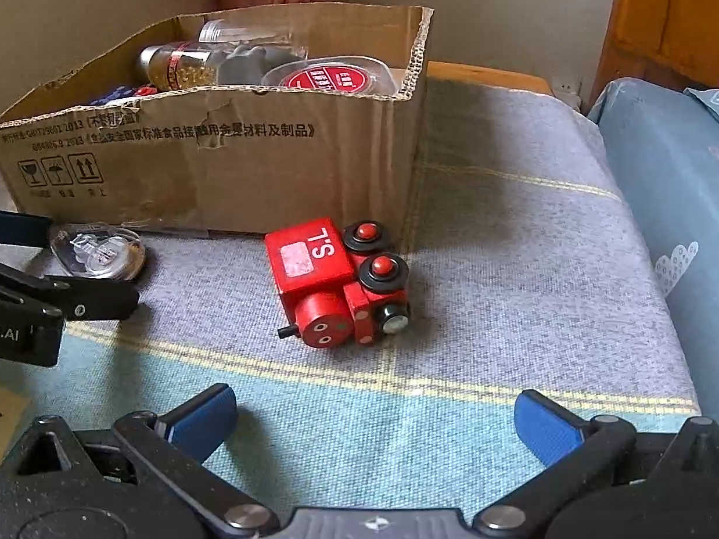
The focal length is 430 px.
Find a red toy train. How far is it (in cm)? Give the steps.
Position in the image: (341, 287)
Edge pixels: (277, 291), (408, 272)
Size in the image = sqrt((408 - 277)^2 + (291 - 272)^2) = 132 px
Actual size ≈ 4.8 cm
Distance = focal length * actual size / size in the image = 430 * 4.8 / 132 = 15.6 cm
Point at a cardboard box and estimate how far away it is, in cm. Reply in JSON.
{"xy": [215, 158], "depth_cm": 17.1}
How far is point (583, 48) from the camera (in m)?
0.935
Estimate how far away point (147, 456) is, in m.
0.070
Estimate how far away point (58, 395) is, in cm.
14.5
